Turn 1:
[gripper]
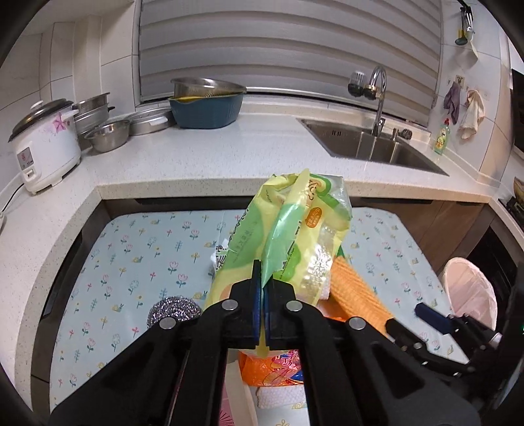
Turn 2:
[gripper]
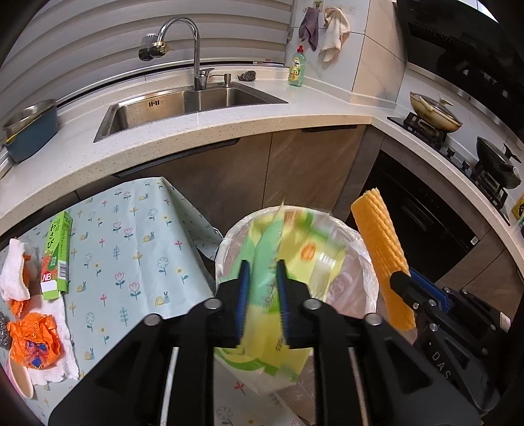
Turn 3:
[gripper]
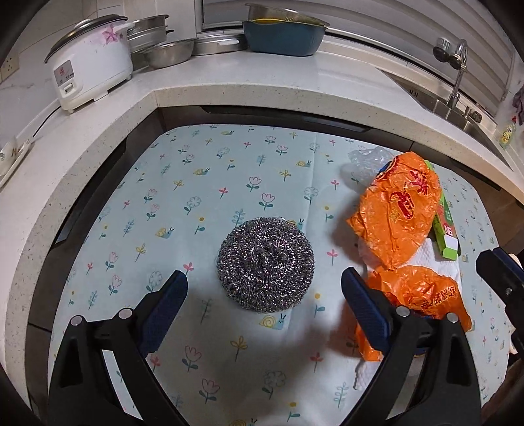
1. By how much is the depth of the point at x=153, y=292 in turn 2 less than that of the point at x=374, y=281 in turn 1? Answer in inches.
2.8 in
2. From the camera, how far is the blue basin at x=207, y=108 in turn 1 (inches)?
21.5 in
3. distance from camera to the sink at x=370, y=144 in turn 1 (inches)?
32.2 in
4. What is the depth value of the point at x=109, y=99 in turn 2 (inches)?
22.0 in
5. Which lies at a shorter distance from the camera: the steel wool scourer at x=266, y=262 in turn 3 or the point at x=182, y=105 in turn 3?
The steel wool scourer at x=266, y=262 in turn 3
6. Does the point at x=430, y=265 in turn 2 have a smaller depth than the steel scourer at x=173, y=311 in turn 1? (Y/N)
N
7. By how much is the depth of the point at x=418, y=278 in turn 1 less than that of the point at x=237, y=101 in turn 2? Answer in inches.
19.0 in
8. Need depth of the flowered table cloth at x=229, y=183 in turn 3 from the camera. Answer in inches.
9.3 in
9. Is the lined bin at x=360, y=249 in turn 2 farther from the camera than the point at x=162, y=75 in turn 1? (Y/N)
N
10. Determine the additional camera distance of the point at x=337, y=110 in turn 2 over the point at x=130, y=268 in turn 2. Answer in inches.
15.0 in
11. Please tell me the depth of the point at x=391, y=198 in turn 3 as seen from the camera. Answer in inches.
6.4 in
